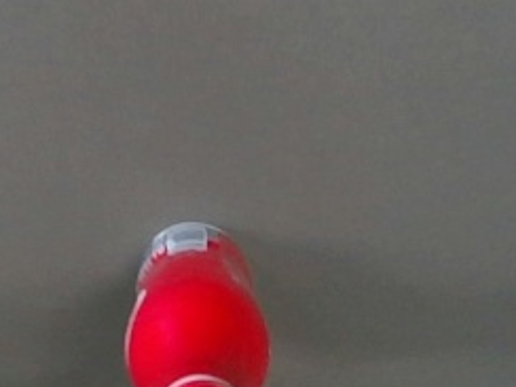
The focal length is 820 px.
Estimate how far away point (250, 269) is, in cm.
39.9
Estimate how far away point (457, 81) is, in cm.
38.8
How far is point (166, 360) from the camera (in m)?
0.252
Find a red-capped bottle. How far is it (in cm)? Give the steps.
Location: (195, 345)
Opposite edges: (131, 379), (267, 339)
Size in the image = √((267 − 131)² + (379 − 339)²) = 142 px
Physical size ≈ 4.7 cm
Distance from the camera = focal length × physical size / size in the image = 820 × 4.7 / 142 = 27.1 cm
